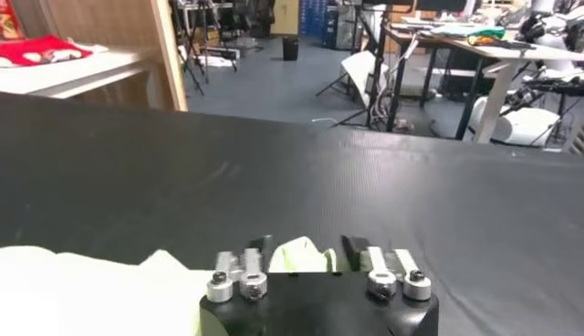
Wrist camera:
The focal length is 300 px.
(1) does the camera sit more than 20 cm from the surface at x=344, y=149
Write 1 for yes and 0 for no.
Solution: 1
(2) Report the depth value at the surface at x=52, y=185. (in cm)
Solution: about 31.9 cm
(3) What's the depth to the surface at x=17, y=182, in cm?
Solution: about 32.4 cm
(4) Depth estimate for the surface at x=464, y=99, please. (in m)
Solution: about 3.279 m
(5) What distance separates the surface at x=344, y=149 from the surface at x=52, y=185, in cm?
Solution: about 34.3 cm
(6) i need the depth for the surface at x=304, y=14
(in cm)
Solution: about 683.2 cm
